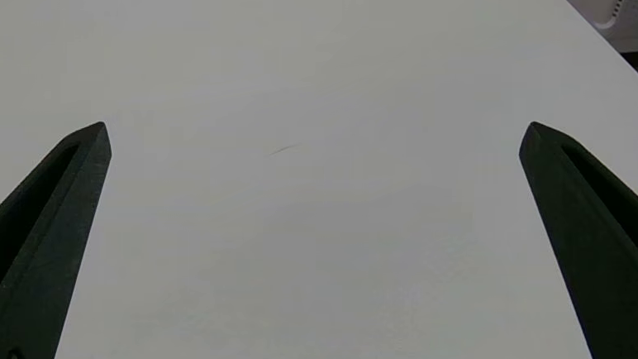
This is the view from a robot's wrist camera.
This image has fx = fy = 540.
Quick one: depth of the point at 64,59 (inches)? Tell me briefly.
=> In this image, the depth of the point at 64,59 is roughly 16.4in.
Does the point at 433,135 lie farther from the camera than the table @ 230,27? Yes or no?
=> No.
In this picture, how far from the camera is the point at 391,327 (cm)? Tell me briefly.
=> The distance from the camera to the point at 391,327 is 27.5cm.
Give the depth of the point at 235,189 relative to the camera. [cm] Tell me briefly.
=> The camera sees the point at 235,189 at a depth of 33.0cm.
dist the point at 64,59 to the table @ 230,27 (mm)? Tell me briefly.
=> Measured in 3D, the distance from the point at 64,59 to the table @ 230,27 is 140mm.
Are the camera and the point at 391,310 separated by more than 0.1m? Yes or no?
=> Yes.
